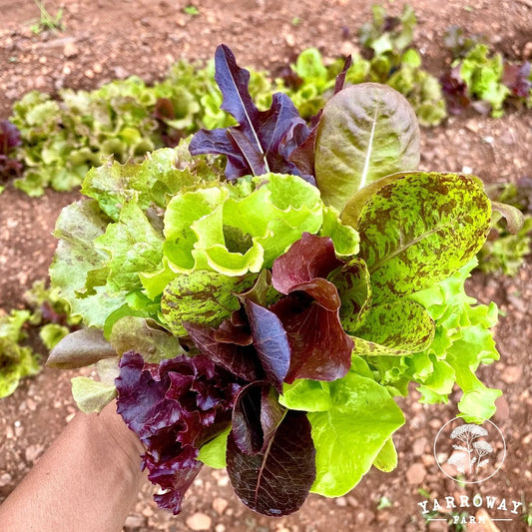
Relative to the camera, the spot at (x=386, y=313) sits at a depth of 439 mm.
The spot at (x=410, y=181) has a depth from the camera of 408 mm.
Relative to the camera, the bunch of lettuce leaves at (x=275, y=292) sits at a depth of 430 mm.
Weighing the spot at (x=101, y=356) against the purple lettuce leaf at (x=175, y=415) for camera distance, the nearer is the purple lettuce leaf at (x=175, y=415).
From where the picture was taken, the spot at (x=223, y=397) is about 437 mm away.
The actual distance between the spot at (x=223, y=397) and the purple lettuce leaf at (x=175, y=415) is close to 28 mm.
